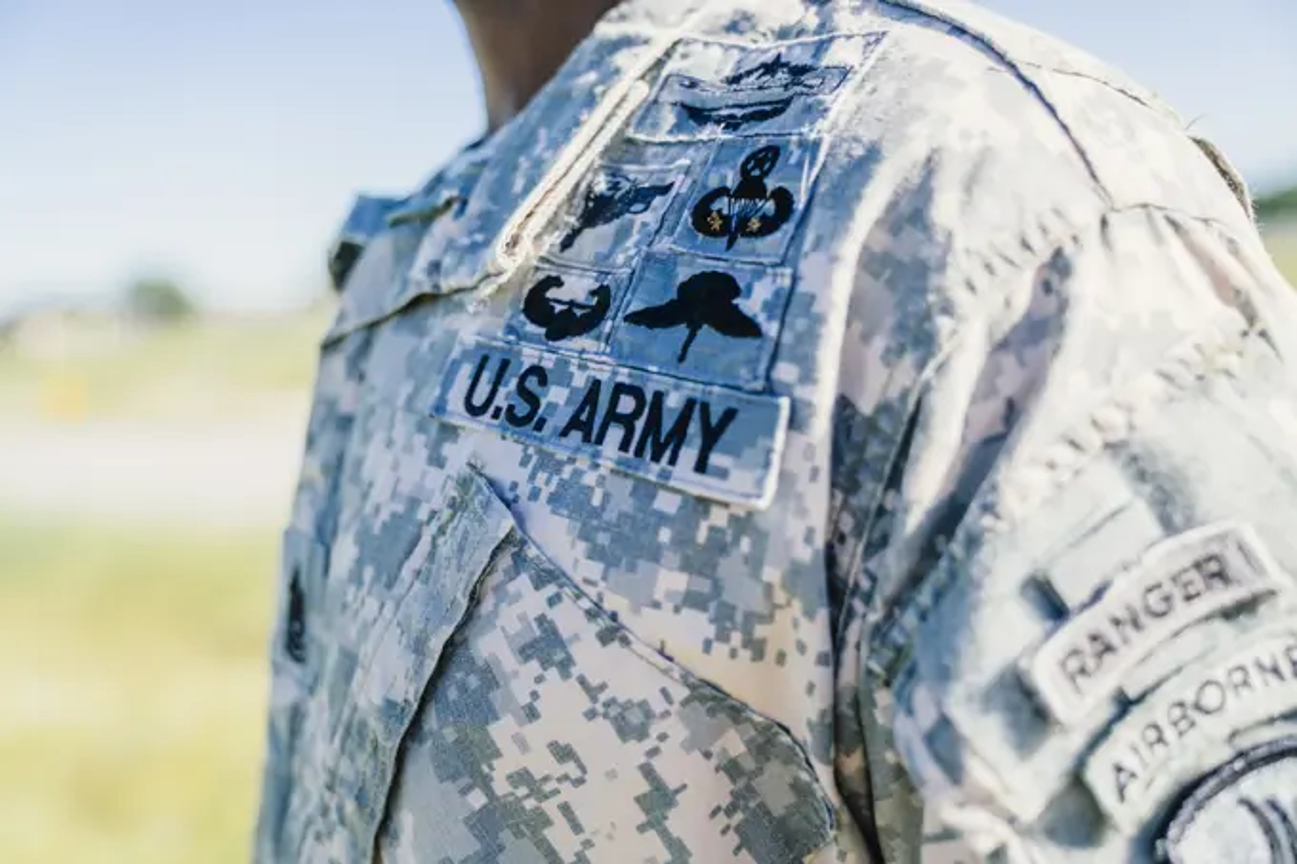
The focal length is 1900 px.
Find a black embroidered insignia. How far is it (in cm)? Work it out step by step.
Pixel: (758, 92)
Edge pixels: (681, 109), (847, 69)
Apparent size = sqrt((847 - 681)**2 + (109 - 69)**2) = 171 px
Real size ~ 6.0 cm
Depth = focal length * real size / apparent size = 1900 * 6.0 / 171 = 66.7 cm
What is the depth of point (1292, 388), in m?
0.575
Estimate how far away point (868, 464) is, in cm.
58.4
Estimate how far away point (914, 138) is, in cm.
61.0
